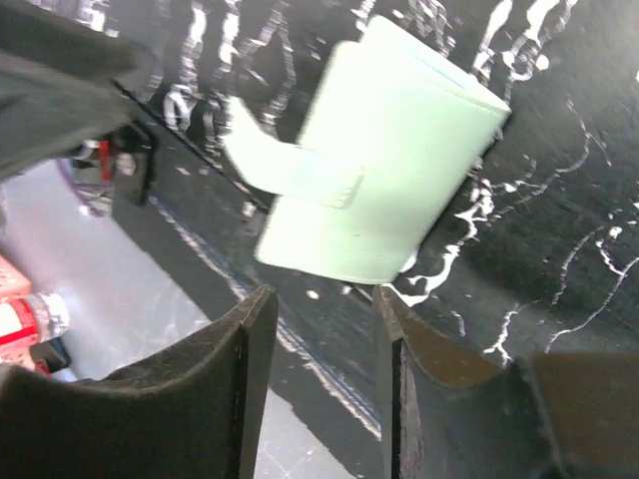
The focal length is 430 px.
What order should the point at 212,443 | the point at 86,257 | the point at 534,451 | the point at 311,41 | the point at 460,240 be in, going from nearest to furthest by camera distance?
the point at 534,451 < the point at 212,443 < the point at 460,240 < the point at 311,41 < the point at 86,257

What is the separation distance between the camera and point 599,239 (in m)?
0.167

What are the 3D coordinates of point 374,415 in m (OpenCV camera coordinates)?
(0.035, 0.109, 0.265)

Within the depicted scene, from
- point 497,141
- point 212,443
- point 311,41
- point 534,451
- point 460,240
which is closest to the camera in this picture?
point 534,451

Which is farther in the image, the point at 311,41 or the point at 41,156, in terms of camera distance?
the point at 311,41

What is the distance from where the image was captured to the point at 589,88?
160 mm

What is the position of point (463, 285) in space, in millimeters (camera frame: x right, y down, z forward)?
(72, 23, 210)

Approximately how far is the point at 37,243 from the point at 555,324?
643mm

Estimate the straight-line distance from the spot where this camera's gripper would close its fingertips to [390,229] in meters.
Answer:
0.064

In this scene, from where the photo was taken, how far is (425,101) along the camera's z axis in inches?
6.32

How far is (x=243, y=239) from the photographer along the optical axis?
0.317m

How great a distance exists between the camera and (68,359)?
62.5 centimetres

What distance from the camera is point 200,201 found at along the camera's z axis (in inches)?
13.47

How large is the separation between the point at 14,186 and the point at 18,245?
0.325ft

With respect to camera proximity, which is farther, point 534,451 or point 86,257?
point 86,257

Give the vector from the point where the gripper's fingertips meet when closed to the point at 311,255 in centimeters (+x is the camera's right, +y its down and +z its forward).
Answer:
(-0.5, -1.2, 5.1)

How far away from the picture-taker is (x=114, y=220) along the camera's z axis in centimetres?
44.0

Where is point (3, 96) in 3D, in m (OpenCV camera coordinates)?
(-0.111, -0.050, 0.158)

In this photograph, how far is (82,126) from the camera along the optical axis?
17.1 cm

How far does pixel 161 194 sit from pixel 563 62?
316 millimetres

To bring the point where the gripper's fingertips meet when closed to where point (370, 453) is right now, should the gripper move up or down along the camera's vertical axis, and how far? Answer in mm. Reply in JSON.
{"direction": "down", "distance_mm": 118}

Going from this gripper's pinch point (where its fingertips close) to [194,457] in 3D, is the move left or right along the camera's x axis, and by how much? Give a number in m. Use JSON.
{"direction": "left", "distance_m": 0.020}

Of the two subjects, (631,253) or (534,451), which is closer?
(534,451)

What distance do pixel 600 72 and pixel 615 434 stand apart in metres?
0.172

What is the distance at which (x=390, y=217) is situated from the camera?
0.639 ft

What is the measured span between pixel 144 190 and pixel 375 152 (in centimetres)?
27.6

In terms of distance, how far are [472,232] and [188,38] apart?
238 mm
